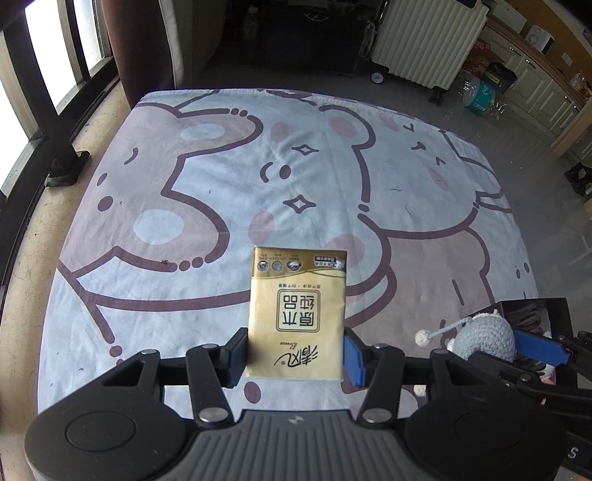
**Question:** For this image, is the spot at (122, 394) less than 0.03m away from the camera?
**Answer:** No

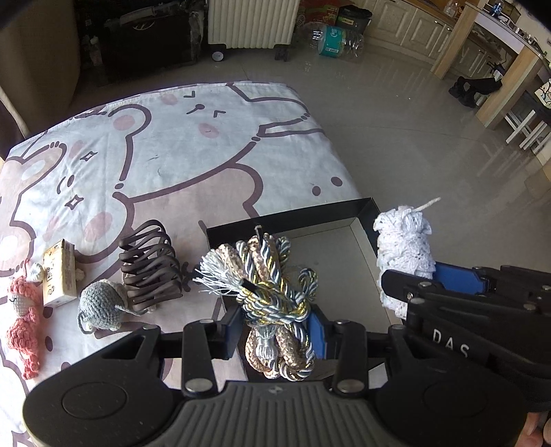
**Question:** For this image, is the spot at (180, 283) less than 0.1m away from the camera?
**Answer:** No

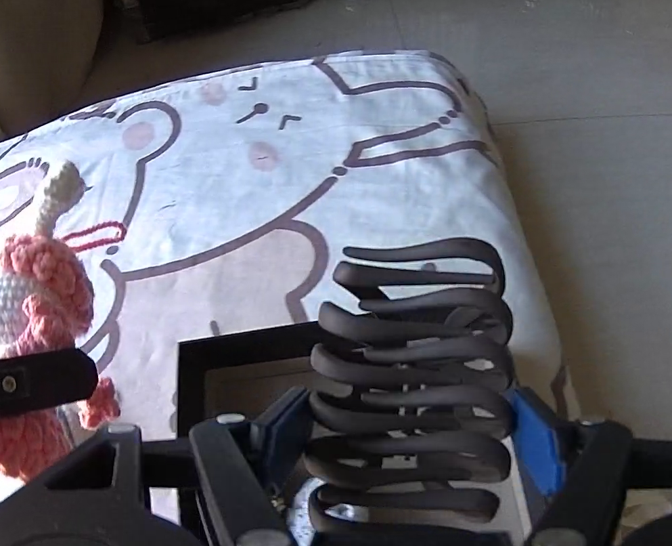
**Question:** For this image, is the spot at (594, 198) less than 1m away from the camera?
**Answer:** Yes

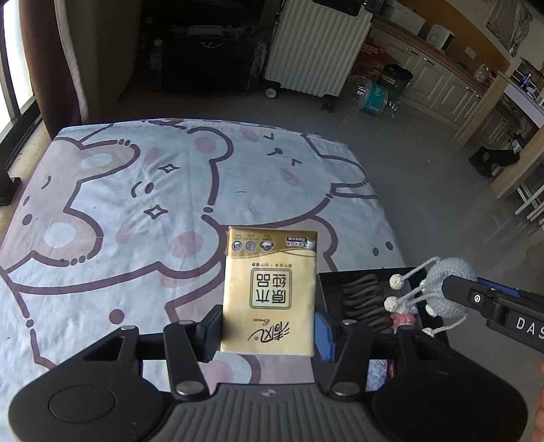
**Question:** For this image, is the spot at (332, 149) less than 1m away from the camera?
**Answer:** Yes

